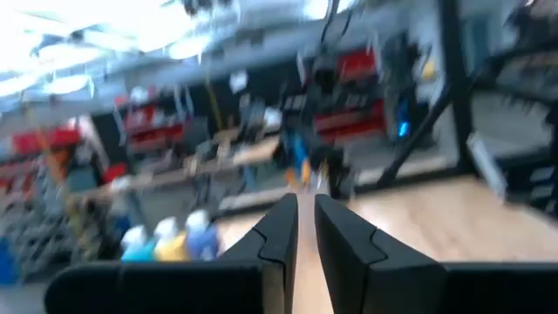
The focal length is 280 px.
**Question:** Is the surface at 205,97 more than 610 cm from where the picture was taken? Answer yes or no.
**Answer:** no

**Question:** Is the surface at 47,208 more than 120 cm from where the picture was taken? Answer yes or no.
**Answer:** yes

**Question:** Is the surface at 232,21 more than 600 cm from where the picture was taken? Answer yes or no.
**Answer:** no

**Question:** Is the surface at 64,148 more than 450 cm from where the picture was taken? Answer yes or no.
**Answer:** no

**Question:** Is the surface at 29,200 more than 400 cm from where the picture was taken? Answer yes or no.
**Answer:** no

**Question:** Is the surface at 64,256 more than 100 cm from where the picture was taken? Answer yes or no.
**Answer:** yes

